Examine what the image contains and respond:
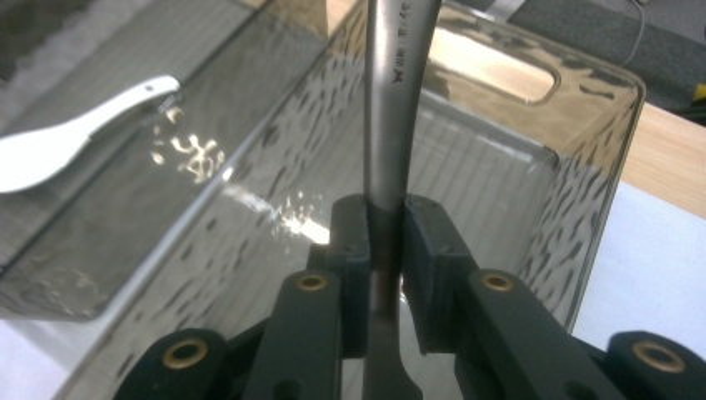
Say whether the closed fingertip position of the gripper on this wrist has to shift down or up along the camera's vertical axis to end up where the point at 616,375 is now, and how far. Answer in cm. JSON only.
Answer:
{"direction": "down", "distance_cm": 2.0}

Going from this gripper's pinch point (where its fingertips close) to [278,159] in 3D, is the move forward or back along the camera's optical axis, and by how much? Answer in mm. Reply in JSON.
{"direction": "forward", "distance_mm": 85}

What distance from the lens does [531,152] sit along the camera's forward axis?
252 millimetres

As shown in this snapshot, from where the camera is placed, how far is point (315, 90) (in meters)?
0.20

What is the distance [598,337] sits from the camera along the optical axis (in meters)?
0.21

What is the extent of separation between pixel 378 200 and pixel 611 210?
222mm

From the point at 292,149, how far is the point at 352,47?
7.4cm

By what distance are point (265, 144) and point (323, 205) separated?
0.236ft

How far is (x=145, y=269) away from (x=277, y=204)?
8.9cm

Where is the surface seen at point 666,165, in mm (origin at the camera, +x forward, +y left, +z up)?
(274, -239, 26)

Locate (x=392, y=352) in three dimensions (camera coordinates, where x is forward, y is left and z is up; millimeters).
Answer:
(92, -10, -39)

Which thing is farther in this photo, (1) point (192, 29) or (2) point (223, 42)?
(1) point (192, 29)

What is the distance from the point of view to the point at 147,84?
0.25m

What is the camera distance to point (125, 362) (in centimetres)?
15.1

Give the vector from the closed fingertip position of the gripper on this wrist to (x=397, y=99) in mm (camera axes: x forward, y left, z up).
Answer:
(-28, -2, 30)

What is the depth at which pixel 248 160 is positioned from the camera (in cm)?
16.8

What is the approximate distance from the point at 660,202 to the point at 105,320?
0.36 meters

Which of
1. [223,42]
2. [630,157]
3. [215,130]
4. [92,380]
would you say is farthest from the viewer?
[630,157]

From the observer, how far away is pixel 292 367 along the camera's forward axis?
0.05 meters

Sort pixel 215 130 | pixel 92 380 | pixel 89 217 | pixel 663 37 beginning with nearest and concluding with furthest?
pixel 92 380 → pixel 89 217 → pixel 215 130 → pixel 663 37

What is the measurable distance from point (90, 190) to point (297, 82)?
106 mm

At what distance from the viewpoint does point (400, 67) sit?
0.08m

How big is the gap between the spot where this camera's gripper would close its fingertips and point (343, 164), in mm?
138

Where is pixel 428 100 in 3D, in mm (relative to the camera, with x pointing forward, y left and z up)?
(264, -56, 72)

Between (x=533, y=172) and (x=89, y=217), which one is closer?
(x=89, y=217)

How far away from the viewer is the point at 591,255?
0.490 feet
